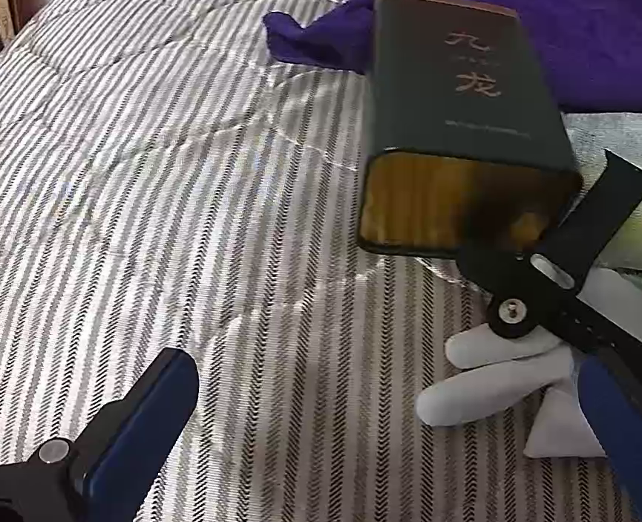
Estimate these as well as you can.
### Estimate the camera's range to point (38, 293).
around 18.1 centimetres

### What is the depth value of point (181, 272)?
around 18.9 centimetres

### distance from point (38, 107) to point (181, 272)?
around 17.4 centimetres

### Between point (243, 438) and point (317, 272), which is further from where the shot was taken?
point (317, 272)

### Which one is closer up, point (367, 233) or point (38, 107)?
point (367, 233)

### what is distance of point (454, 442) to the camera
around 15.4 centimetres

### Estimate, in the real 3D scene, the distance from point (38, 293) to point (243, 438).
around 11.5 centimetres

